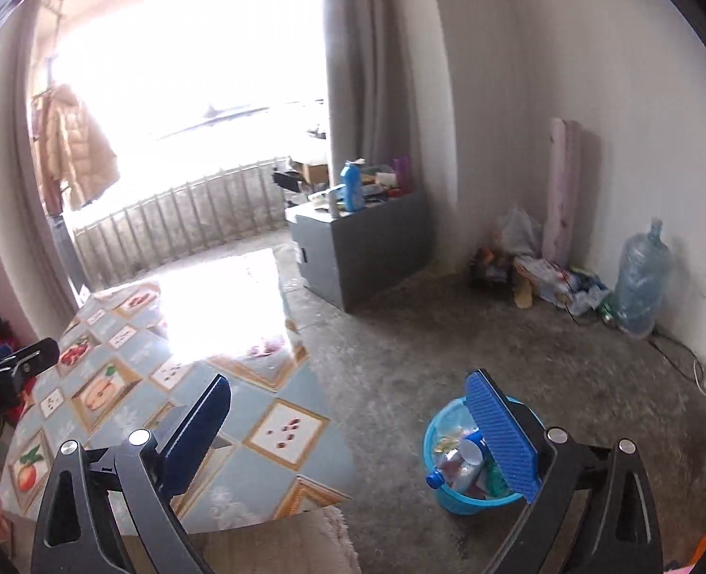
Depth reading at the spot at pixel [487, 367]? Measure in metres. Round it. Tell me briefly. Roughly 0.9 m from the viewpoint.
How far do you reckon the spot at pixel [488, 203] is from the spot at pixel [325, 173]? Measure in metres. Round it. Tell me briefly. Just about 0.9 m.
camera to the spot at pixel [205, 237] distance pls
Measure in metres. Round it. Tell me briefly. About 2.2 m from the camera.
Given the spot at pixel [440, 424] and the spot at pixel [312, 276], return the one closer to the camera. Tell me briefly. That would be the spot at pixel [440, 424].
